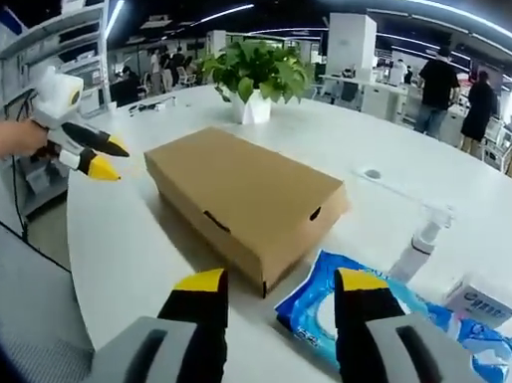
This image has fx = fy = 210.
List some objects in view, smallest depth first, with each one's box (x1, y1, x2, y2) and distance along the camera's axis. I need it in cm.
clear spray bottle: [388, 208, 453, 284]; 17.4 cm
brown cardboard box: [145, 128, 349, 296]; 21.0 cm
green potted plant: [202, 41, 313, 124]; 58.4 cm
gray mesh chair: [335, 82, 361, 110]; 398.5 cm

